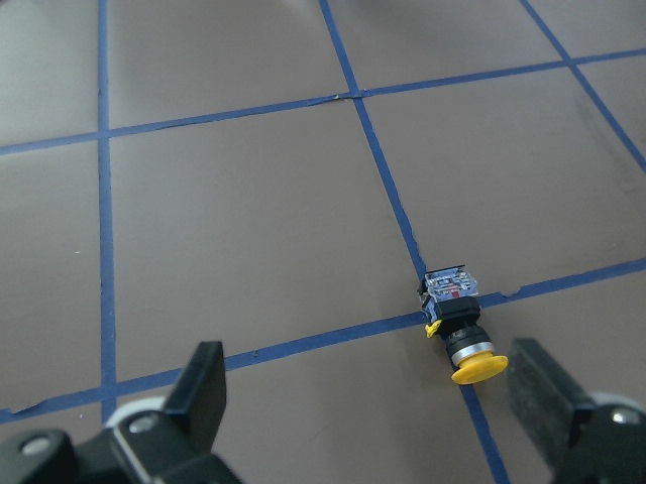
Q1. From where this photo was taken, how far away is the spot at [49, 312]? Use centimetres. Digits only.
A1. 34.5

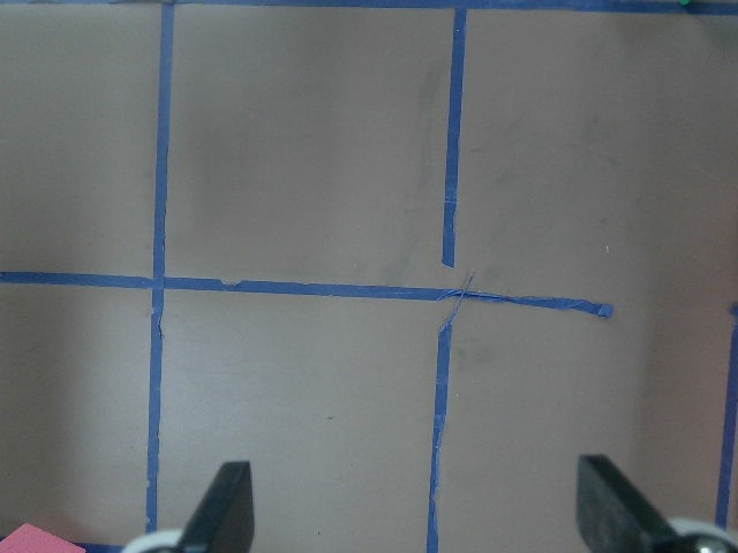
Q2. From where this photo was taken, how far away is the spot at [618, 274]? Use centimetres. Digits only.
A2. 43.4

